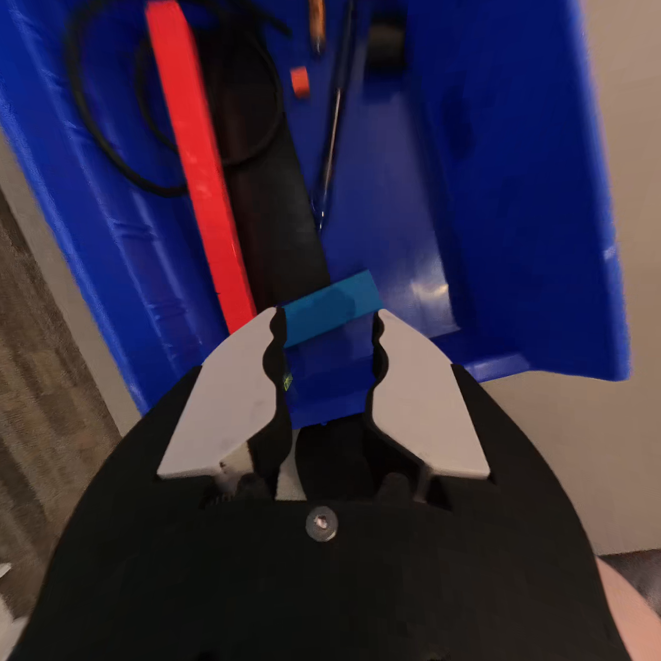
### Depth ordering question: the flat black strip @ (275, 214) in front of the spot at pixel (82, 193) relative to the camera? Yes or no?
No

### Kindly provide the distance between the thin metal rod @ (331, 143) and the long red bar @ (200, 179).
Approximately 8.8 cm

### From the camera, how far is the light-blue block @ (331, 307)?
Approximately 20.2 cm

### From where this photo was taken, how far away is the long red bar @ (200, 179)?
Approximately 17.4 cm

